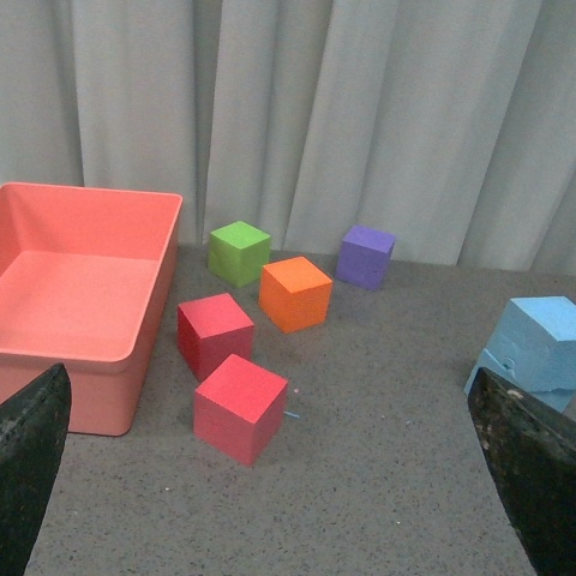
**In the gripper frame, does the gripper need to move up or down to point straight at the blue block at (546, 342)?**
down

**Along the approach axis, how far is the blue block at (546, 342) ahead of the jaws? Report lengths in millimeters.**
241

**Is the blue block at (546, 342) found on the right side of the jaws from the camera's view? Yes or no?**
yes

